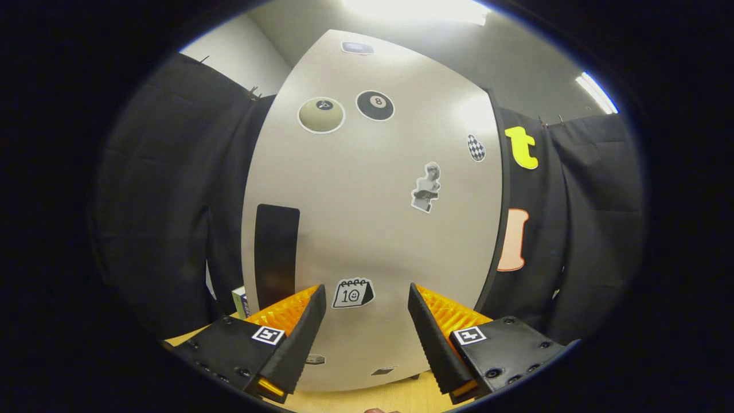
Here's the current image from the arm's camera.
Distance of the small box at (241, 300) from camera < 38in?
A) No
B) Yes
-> B
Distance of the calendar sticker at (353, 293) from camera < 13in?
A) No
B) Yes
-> B
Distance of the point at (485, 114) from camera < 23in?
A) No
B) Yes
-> B
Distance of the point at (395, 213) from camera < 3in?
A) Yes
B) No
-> B
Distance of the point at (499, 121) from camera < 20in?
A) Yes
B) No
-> A
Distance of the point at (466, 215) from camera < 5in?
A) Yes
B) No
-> B
